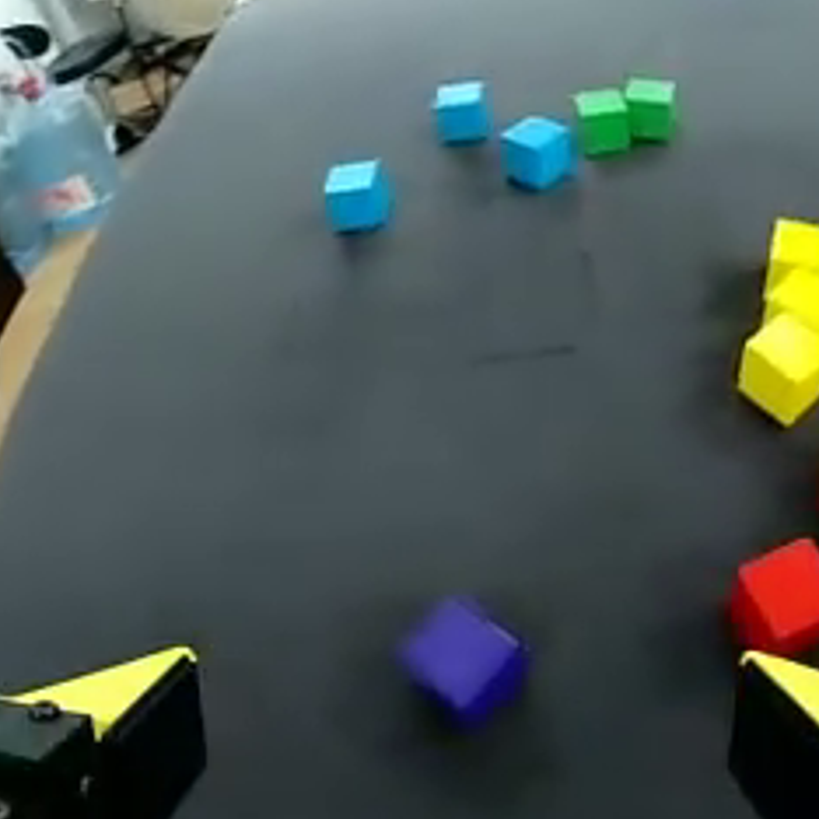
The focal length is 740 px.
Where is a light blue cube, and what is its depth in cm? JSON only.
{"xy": [355, 187], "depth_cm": 42.2}
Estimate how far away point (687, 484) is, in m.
0.29
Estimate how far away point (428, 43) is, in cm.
60.6
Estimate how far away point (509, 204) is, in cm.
43.2
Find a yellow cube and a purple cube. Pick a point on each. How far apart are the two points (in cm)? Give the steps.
Yellow cube: at (785, 362), depth ≈ 28.7 cm
Purple cube: at (456, 656), depth ≈ 23.6 cm
Gap in the image plane ≈ 16.9 cm
Depth gap = 28.7 - 23.6 = 5.1 cm
Straight-line distance = sqrt(gap in the image plane^2 + depth gap^2) = sqrt(16.9^2 + 5.1^2) = 17.7 cm
